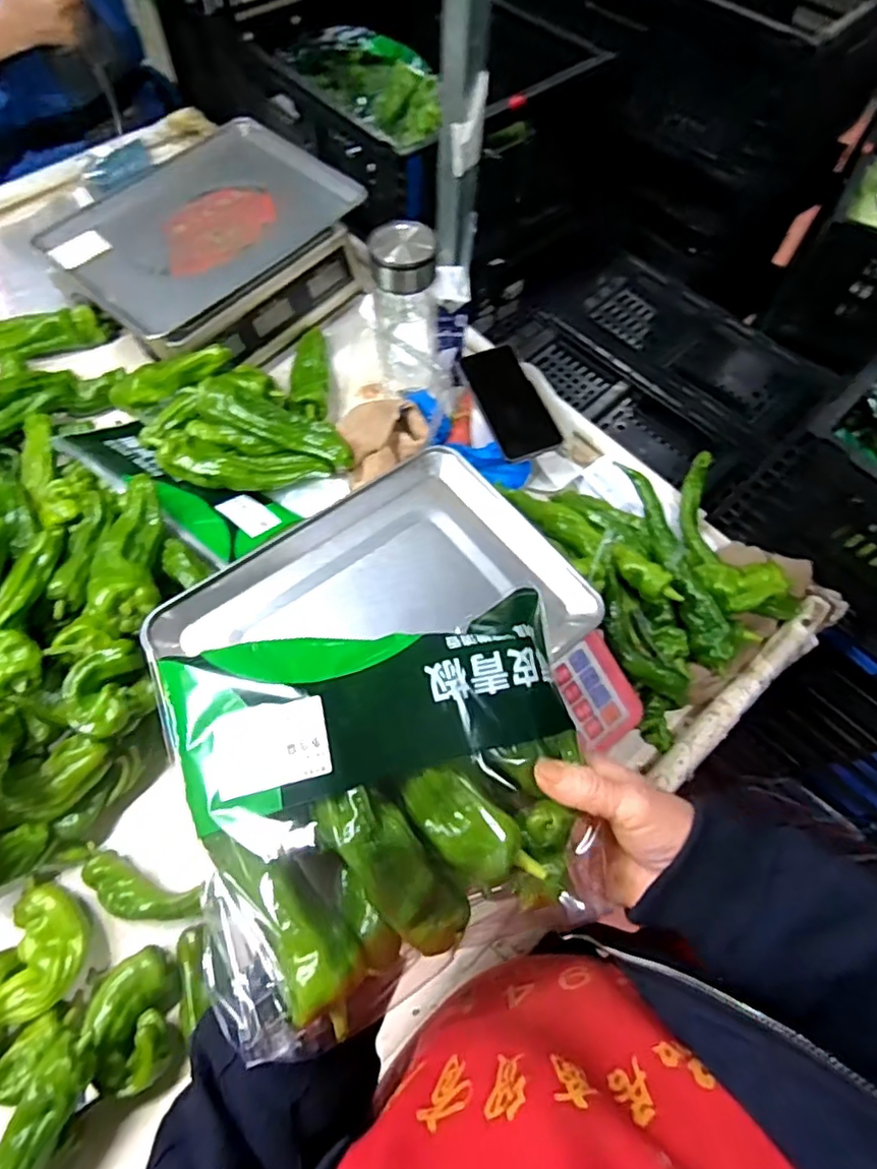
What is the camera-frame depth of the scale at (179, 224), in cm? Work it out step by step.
Edge pixels: (96, 305), (317, 159)
Actual size parallel to the image plane ~ 33.8 cm
Size in pixels = sqrt((317 - 96)**2 + (305 - 159)**2) = 265 px
Focal length ~ 630 px
Depth = focal length * actual size / size in pixels = 630 * 33.8 / 265 = 80.4 cm
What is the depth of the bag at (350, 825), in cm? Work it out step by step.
Edge pixels: (232, 643), (309, 1058)
Actual size parallel to the image plane ~ 22.4 cm
Size in pixels = sqrt((309 - 232)**2 + (1058 - 643)**2) = 422 px
Depth = focal length * actual size / size in pixels = 630 * 22.4 / 422 = 33.4 cm
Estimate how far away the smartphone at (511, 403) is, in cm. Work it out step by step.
Edge pixels: (480, 351), (538, 455)
Actual size parallel to the image plane ~ 13.1 cm
Size in pixels = sqrt((538 - 480)**2 + (455 - 351)**2) = 119 px
Depth = focal length * actual size / size in pixels = 630 * 13.1 / 119 = 69.4 cm
